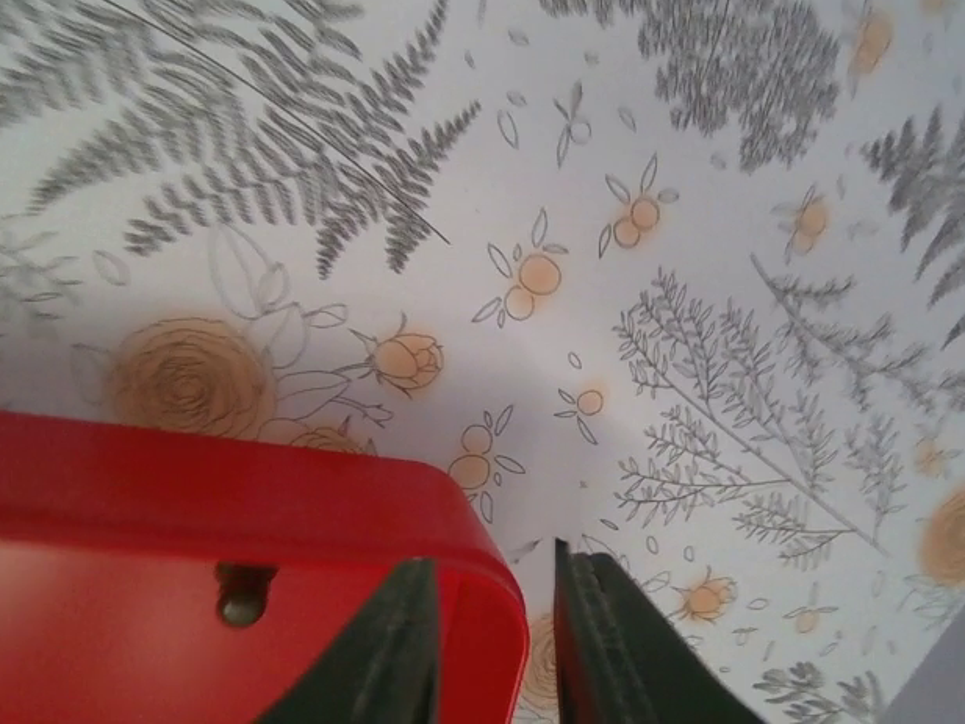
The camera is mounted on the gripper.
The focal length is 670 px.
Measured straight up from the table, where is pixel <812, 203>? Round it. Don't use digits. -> Zero centimetres
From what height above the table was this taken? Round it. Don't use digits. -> Eighteen centimetres
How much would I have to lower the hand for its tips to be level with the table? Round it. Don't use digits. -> Ten centimetres
